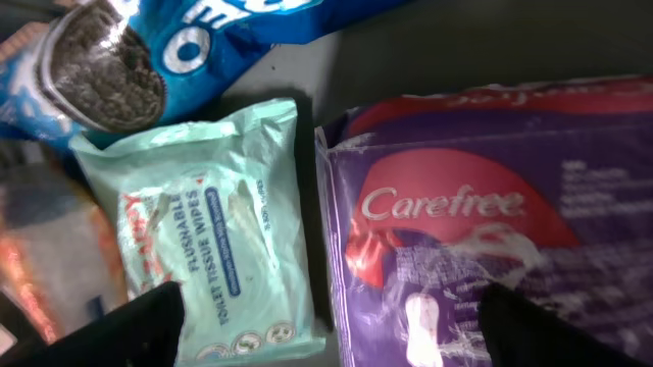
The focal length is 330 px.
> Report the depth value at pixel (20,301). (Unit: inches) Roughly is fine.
About 4 in from the camera.
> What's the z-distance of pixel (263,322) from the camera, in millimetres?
149 mm, roughly.
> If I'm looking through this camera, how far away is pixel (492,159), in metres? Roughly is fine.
Depth: 0.08 m.
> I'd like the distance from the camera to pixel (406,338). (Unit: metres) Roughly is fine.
Close to 0.10 m.
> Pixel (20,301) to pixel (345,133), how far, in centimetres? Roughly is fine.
~12 cm
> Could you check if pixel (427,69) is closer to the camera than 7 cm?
No
